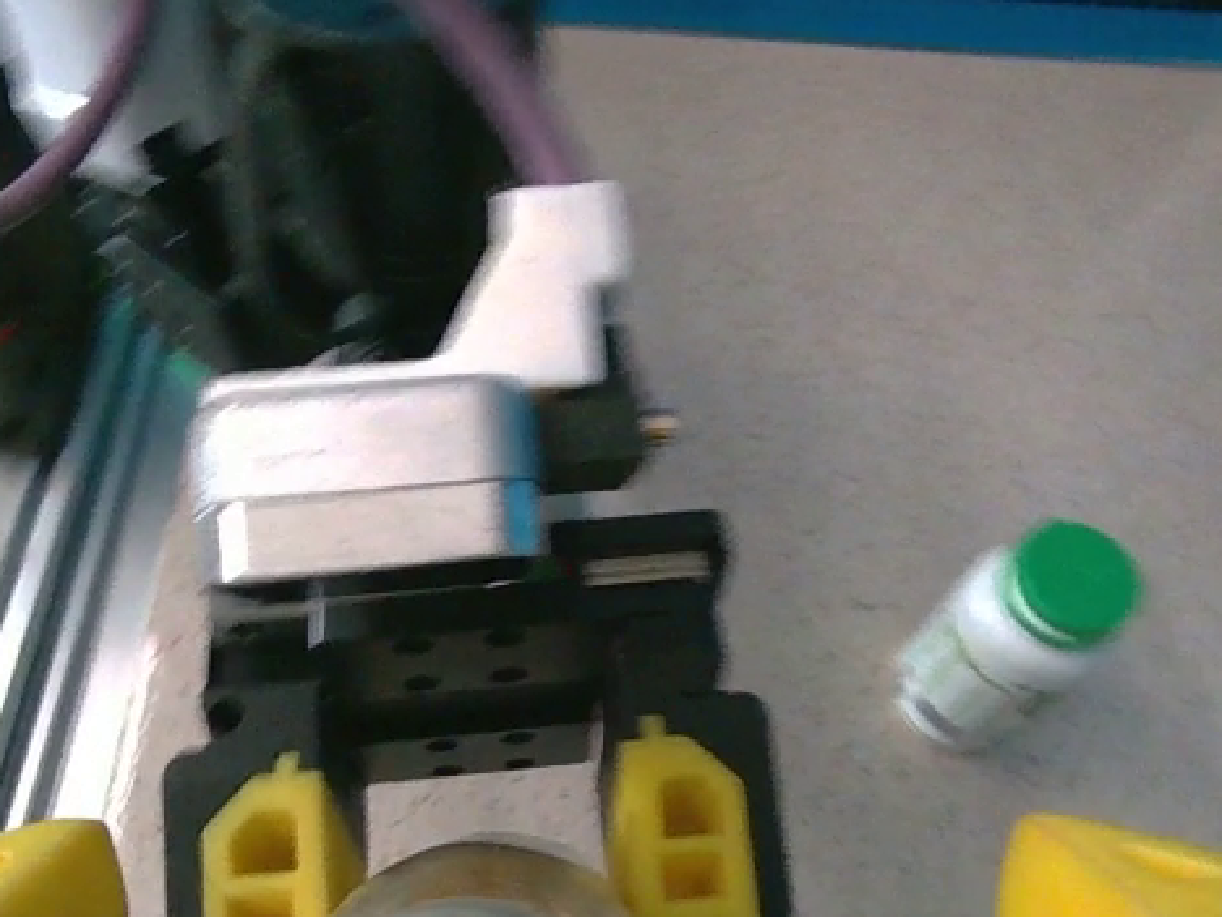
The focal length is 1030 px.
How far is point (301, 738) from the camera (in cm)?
16.9
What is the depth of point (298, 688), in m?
0.174
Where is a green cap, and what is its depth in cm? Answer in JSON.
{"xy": [1077, 591], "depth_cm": 31.8}
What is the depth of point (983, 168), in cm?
58.8
